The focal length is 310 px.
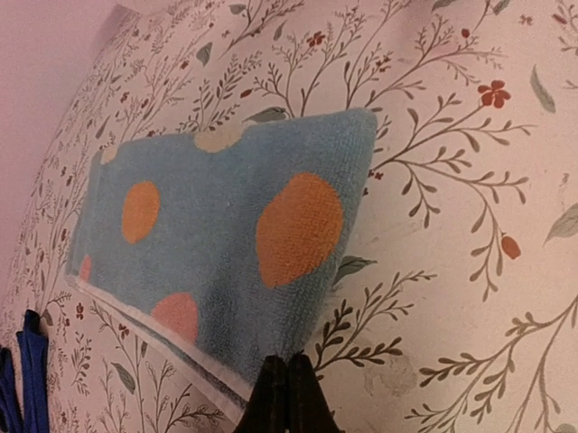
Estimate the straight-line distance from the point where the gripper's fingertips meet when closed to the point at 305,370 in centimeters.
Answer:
1.5

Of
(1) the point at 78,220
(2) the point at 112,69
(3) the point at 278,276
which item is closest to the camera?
(3) the point at 278,276

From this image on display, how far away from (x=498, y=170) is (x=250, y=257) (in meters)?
0.120

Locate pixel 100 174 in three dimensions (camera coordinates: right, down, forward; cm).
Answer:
(-17.3, -3.5, 25.0)

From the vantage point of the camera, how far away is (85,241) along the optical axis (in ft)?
0.784

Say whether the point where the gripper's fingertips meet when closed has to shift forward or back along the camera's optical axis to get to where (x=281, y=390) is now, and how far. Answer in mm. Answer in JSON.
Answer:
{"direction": "back", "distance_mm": 21}

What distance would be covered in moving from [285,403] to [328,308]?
6.7 cm

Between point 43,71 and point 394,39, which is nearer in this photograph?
point 394,39

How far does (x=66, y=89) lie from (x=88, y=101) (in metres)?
0.114

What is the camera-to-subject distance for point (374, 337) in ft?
0.398

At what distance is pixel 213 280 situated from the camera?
0.151 meters

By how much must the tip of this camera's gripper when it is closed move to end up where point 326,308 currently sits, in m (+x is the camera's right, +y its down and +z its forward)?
(0.018, -0.008, 0.042)

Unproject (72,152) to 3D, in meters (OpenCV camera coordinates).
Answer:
(-0.287, -0.081, 0.341)

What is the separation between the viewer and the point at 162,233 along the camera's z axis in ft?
0.607

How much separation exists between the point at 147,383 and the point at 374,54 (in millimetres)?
256

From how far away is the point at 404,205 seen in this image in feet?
0.435

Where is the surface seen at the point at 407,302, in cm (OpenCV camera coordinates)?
(5.1, 3.8, 12.0)

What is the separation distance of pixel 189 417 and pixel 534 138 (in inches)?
9.36

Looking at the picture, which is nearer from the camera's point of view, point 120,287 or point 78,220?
point 120,287

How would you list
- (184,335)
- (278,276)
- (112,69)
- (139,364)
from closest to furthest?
(278,276)
(184,335)
(139,364)
(112,69)

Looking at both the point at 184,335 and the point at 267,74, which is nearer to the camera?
the point at 184,335

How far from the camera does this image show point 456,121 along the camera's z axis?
0.131 m

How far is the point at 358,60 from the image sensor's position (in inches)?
6.61

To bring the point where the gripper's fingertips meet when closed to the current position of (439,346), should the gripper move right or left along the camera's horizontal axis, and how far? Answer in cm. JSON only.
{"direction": "right", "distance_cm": 6.2}

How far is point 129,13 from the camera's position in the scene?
0.440 meters

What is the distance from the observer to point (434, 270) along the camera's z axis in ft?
0.388

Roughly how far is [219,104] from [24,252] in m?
0.405
